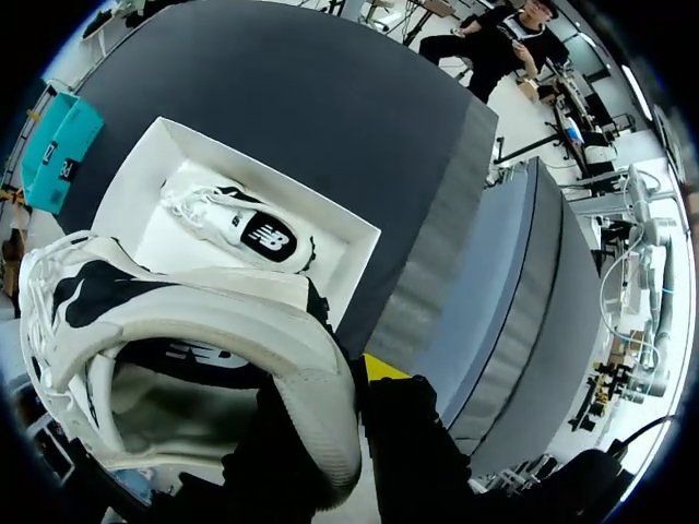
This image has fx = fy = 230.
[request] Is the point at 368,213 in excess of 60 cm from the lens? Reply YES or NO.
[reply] NO
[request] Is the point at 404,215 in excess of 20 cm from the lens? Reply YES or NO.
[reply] YES
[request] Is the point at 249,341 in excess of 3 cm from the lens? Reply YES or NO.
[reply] YES
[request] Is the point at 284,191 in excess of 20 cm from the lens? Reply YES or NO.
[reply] YES
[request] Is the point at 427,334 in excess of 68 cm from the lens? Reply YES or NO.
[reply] NO
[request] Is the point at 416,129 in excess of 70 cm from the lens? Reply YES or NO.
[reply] NO
